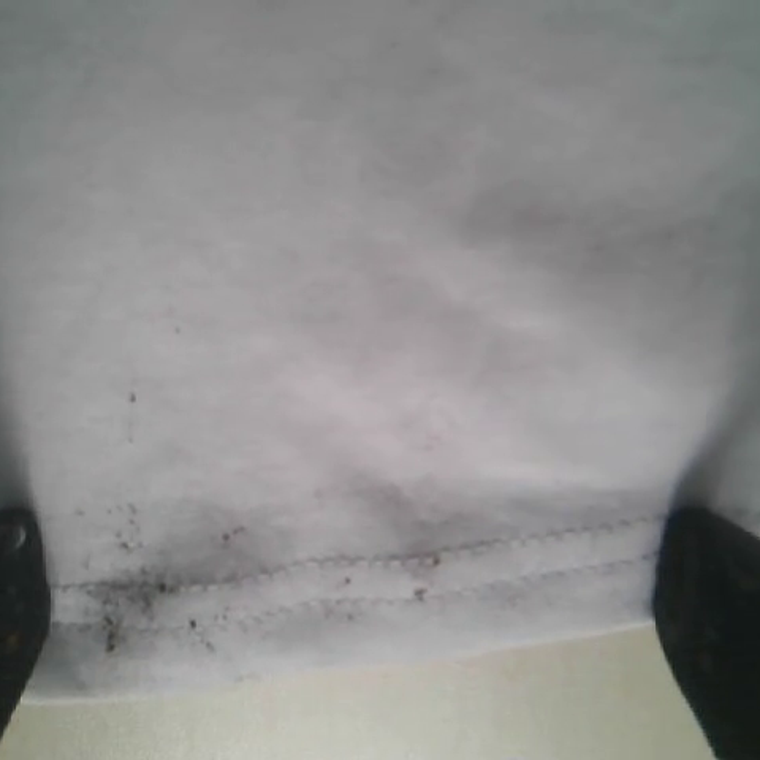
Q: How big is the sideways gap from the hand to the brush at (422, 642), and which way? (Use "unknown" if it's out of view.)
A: unknown
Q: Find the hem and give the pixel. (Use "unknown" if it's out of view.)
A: (388, 591)
